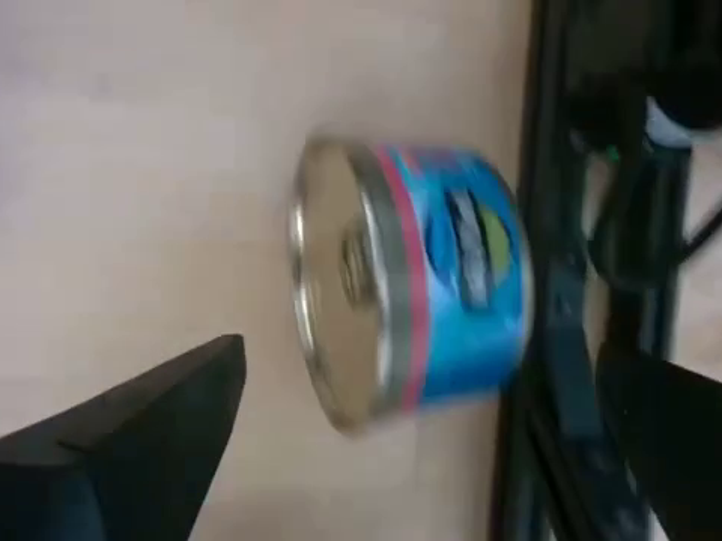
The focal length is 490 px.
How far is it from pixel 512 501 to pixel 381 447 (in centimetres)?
5.6

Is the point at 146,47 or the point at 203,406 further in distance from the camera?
the point at 146,47

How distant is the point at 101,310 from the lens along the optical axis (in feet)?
0.550

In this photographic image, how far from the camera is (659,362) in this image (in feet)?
0.291

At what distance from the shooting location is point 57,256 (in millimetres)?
163

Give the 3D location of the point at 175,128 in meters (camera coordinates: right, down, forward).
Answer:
(-0.063, -0.049, 0.169)

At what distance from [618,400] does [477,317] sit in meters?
0.034

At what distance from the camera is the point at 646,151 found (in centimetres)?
18.5

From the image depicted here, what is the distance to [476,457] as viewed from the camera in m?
0.211

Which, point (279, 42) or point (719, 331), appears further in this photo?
point (719, 331)

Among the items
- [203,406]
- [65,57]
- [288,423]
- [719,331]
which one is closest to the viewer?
[203,406]

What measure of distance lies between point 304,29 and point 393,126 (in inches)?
1.87

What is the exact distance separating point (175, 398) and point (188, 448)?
0.011 meters

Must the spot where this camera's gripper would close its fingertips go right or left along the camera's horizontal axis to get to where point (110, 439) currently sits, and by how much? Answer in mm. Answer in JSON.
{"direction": "left", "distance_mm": 46}

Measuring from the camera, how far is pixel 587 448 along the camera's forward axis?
181 millimetres

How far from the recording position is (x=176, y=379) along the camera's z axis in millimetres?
80

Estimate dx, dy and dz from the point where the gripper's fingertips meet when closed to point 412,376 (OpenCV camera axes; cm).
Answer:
(-0.2, 0.6, 0.6)

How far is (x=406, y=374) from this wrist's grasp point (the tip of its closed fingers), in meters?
0.009

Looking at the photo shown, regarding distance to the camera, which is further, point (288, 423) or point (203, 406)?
point (288, 423)

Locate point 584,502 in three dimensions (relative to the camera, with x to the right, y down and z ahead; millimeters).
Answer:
(83, 86, 175)

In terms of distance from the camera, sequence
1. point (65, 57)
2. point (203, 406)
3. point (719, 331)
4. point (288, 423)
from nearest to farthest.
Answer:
1. point (203, 406)
2. point (65, 57)
3. point (288, 423)
4. point (719, 331)

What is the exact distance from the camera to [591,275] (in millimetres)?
190

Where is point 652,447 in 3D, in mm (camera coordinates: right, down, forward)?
(53, 32, 85)

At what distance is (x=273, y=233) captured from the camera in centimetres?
18.1

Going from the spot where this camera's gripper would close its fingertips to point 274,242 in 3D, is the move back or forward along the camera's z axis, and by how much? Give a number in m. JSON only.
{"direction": "forward", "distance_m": 0.073}

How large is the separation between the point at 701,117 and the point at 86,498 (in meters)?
0.181
